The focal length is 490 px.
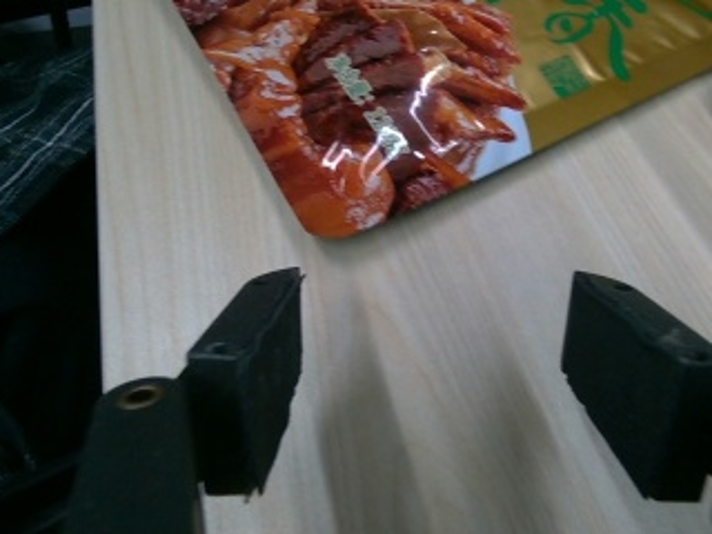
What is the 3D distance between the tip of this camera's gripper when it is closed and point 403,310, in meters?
0.02

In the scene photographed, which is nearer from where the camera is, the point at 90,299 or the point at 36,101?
the point at 90,299

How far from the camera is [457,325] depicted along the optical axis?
0.13 meters

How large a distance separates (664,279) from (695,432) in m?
0.08

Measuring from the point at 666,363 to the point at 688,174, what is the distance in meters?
0.11

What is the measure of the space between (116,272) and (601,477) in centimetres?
13.8

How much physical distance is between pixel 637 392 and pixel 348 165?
10.0 cm

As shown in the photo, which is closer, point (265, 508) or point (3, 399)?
point (265, 508)

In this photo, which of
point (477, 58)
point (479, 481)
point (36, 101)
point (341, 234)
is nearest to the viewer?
point (479, 481)

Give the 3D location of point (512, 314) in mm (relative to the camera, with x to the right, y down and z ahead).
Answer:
(42, 13, 127)

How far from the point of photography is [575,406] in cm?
11.5

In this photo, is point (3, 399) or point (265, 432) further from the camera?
point (3, 399)

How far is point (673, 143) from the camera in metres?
0.15

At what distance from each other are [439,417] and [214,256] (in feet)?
0.25

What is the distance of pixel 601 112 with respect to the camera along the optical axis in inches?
6.06

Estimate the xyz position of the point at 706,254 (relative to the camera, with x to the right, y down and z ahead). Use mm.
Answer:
(100, -3, 130)

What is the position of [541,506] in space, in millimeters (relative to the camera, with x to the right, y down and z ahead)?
(42, 54, 106)

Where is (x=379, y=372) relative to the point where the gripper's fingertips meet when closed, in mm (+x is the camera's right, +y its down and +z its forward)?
(-10, 20, 11)

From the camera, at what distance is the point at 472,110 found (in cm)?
15.3

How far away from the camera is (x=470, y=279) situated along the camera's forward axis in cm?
13.3

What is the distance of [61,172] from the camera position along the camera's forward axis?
8.21 inches

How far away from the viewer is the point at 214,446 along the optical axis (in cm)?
6.9

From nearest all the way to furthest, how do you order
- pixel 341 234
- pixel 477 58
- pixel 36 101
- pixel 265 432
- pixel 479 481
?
pixel 265 432
pixel 479 481
pixel 341 234
pixel 477 58
pixel 36 101

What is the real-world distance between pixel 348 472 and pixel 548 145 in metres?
0.11

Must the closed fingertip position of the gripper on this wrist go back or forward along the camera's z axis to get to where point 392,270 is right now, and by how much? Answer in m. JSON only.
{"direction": "forward", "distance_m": 0.025}

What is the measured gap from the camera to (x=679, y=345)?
0.214 feet

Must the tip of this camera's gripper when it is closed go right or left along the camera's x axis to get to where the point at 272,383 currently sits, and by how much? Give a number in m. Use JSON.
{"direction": "left", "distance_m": 0.029}
